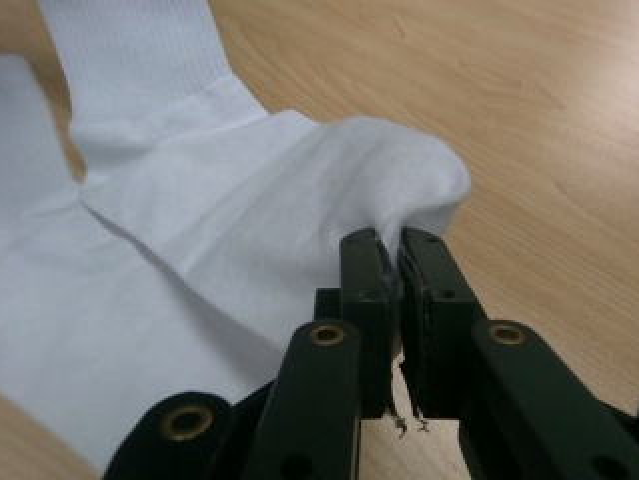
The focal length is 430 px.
The range from the camera to the spot at (386, 67) is 9.5 in.
Seen from the camera, the spot at (148, 101) lies at a depth of 8.2 in.
The distance from the spot at (148, 101) to the spot at (16, 93) is 3.3 in.
Depth-wise, the spot at (160, 95) exceeds the spot at (270, 187) by 1.2 in.
The camera is separated from the spot at (16, 93) by 9.3 in.
Seen from the camera, the spot at (552, 19) lies at a depth of 10.1 in.
The distance from the camera to the spot at (478, 105) is 8.9 in.
